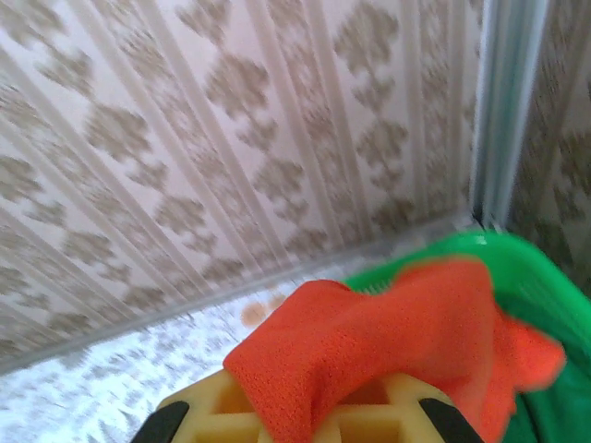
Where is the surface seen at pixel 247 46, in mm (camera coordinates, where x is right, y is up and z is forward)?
(-50, 171, 351)

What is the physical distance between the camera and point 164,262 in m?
0.541

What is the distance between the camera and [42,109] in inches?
14.08

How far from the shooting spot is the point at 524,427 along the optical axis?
0.300m

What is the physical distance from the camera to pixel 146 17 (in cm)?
31.9

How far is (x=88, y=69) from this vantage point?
340 mm

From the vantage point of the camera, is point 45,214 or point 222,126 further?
point 45,214

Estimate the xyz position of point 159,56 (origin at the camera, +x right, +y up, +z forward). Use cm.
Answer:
(-13.4, 15.8, 34.4)

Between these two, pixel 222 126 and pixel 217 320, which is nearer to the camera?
pixel 222 126

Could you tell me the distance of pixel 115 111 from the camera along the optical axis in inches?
14.65

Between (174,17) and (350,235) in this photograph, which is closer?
(174,17)

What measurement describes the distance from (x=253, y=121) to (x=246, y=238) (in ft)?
0.628

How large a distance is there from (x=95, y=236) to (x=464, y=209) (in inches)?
21.31

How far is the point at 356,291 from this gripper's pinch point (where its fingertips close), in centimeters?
33.0

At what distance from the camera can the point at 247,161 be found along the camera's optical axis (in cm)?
44.4

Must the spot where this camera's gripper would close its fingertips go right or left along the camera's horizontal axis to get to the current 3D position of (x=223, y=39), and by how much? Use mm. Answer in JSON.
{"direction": "left", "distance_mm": 73}

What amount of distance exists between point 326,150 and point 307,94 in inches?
3.16

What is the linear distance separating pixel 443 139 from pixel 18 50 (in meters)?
0.471

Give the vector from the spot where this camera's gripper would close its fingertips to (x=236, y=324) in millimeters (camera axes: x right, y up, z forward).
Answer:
(-92, -118, 442)

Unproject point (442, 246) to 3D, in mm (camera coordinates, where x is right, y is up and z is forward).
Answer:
(165, -29, 409)

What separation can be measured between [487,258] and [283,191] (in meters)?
0.260

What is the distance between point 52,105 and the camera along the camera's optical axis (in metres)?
0.357

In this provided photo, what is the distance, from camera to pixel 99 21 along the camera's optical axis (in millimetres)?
315

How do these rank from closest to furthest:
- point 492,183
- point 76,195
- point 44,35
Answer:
1. point 44,35
2. point 76,195
3. point 492,183

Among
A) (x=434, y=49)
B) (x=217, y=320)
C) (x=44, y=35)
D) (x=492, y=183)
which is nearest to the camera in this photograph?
(x=44, y=35)

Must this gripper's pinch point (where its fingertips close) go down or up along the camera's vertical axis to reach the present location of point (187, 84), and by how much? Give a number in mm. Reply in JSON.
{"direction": "up", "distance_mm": 176}

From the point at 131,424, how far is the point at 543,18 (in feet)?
2.164
